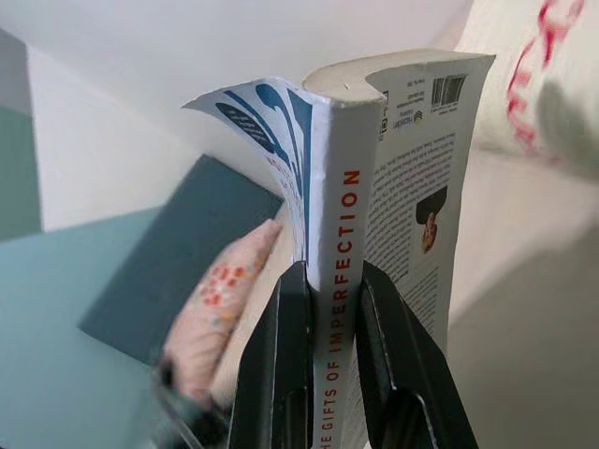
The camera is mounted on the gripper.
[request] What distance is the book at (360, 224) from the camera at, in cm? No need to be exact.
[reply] The book at (360, 224) sits about 8 cm away.
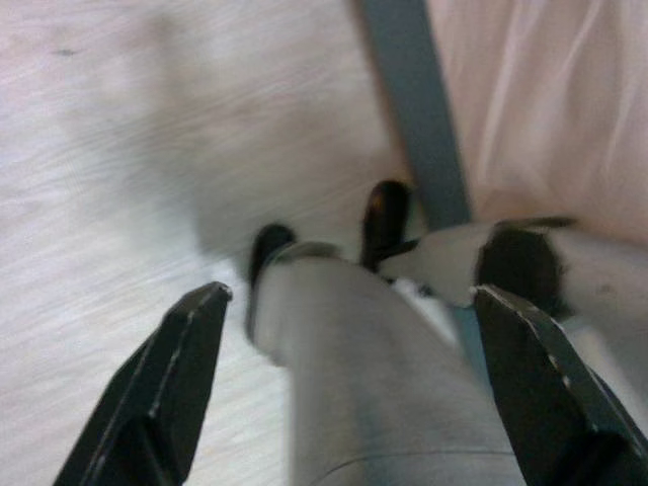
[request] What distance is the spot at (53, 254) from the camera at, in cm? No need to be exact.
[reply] The spot at (53, 254) sits about 58 cm away.
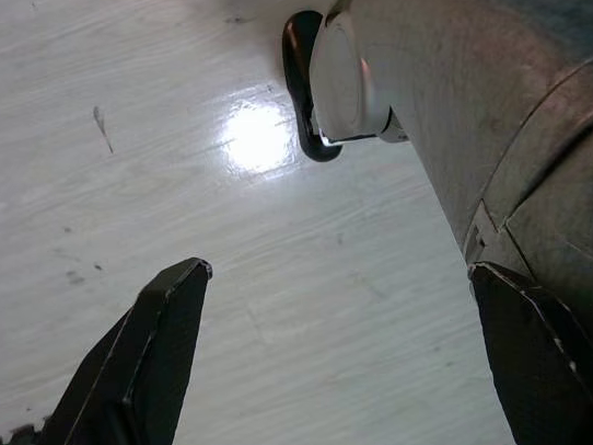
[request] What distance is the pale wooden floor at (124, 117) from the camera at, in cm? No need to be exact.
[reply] The pale wooden floor at (124, 117) sits about 56 cm away.
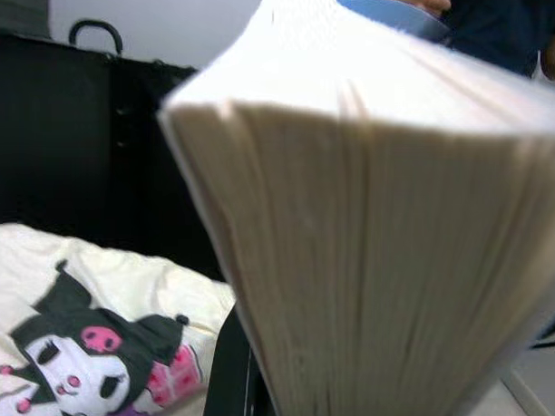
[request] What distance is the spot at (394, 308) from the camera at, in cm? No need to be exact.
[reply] The spot at (394, 308) sits about 5 cm away.
